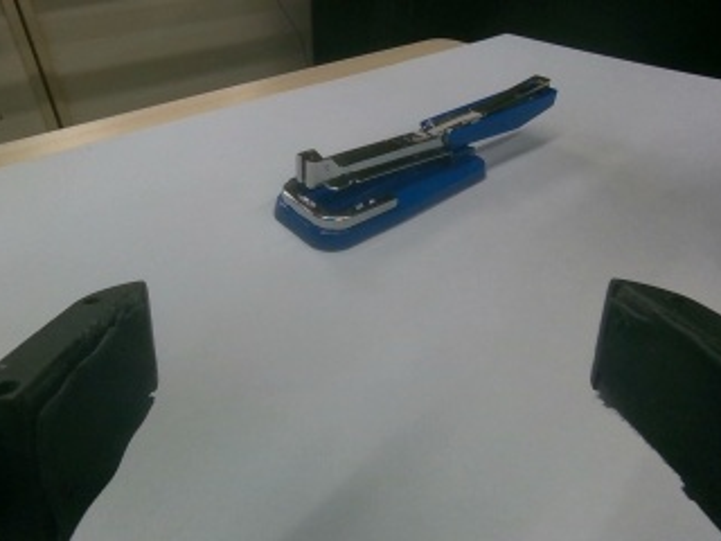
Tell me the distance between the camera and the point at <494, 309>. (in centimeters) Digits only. 22.4
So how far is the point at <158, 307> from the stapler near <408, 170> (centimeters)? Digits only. 15.6
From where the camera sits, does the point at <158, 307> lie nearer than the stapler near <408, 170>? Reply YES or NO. YES
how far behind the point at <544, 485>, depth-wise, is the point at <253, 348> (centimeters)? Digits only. 3.9
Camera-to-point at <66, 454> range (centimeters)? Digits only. 6.2
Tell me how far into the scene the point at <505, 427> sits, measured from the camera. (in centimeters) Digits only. 17.6
